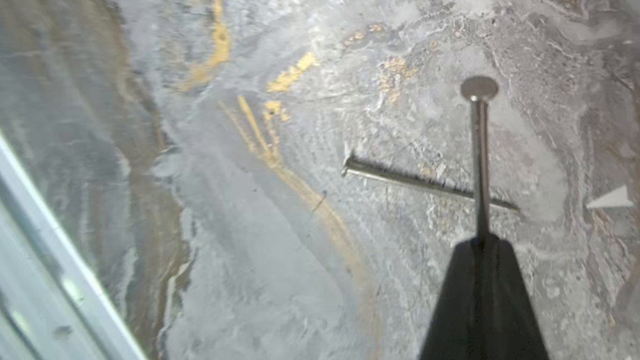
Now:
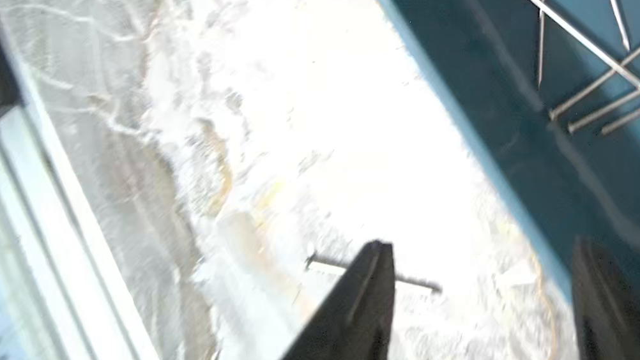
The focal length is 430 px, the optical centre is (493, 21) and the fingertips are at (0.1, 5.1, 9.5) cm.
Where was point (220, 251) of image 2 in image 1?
[202, 141]
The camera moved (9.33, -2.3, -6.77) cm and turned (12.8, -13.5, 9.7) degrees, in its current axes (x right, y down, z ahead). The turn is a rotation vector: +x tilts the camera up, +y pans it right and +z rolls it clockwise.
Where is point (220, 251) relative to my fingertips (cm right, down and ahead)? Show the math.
Same point in image 1: (202, 141)
Lens distortion: small
With the camera's turn undone = (202, 141) rotated by (-12.8, 13.5, -9.7) degrees = (342, 271)
Disparity in x = 342 - 220 = 122 px
Pixels from centre = 342 - 493 = -151 px
Depth = (focal length × move right - pixels from centre × move ahead) / disparity = (430 × 9.33 - (-151) × (-6.77)) / 122 = (4011.9 - 1022.27) / 122 = 2989.63 / 122 = 24.5 cm
Right of the camera ≈ -15.5 cm
Down from the camera ≈ 12.3 cm
From the fingertips = (right, down, depth) - fingertips = (-15.5, 12.3, 24.5) - (0.1, 5.1, 9.5) = (-15.6, 7.2, 15.0) cm
Between the fingers? no
